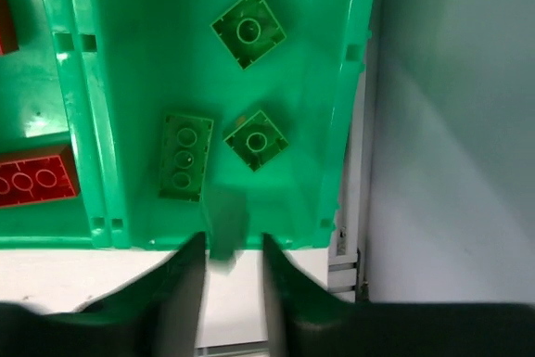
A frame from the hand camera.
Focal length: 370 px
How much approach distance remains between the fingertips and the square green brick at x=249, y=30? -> In the pointing direction, the distance still to close between the jaws and the square green brick at x=249, y=30 is 11.6 centimeters.
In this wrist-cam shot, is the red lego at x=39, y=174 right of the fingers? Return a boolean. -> False
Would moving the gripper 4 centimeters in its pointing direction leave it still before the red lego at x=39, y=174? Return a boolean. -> True
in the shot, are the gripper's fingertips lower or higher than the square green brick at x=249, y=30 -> The gripper's fingertips are lower in the shot.
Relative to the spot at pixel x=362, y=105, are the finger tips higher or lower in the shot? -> In the shot, the finger tips appear lower than the spot at pixel x=362, y=105.
